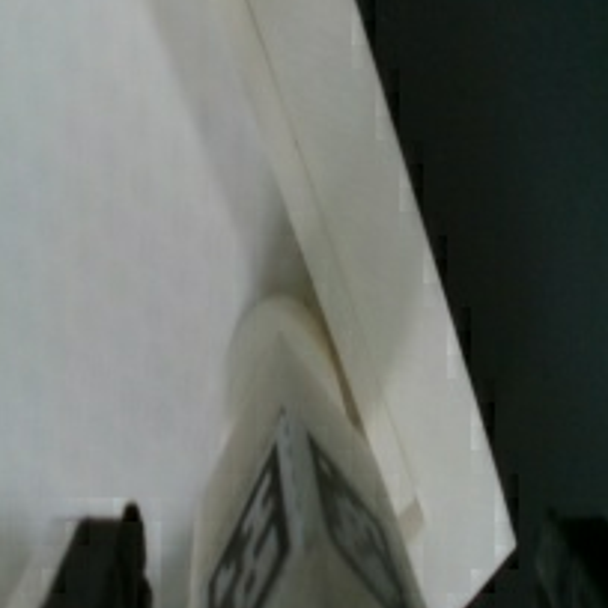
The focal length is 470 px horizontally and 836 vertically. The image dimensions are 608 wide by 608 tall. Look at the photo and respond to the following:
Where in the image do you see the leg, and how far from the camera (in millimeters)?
(305, 511), 72 millimeters

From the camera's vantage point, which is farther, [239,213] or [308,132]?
[239,213]

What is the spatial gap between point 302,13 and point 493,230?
76 millimetres

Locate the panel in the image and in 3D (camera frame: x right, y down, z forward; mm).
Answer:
[105, 242], at (-55, -10, 133)

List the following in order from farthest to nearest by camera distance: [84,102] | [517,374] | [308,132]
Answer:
[517,374]
[84,102]
[308,132]

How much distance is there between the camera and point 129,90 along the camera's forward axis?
0.127m

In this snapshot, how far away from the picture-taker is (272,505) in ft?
0.263

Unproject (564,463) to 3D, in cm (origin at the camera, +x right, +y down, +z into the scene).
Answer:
(8.9, 3.0, 16.0)

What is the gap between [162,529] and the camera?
14.7 cm

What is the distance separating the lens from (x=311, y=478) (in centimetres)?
7.8

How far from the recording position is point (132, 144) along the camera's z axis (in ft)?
0.425

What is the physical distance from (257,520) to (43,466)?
9.1 centimetres

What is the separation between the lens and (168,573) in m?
0.150

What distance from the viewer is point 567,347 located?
0.503 feet

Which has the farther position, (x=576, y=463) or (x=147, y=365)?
(x=576, y=463)

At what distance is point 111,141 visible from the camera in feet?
0.423

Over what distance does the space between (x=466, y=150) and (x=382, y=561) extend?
8.4 centimetres

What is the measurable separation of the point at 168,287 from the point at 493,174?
0.323 feet

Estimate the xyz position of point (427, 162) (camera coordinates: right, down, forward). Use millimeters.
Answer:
(37, -24, 139)
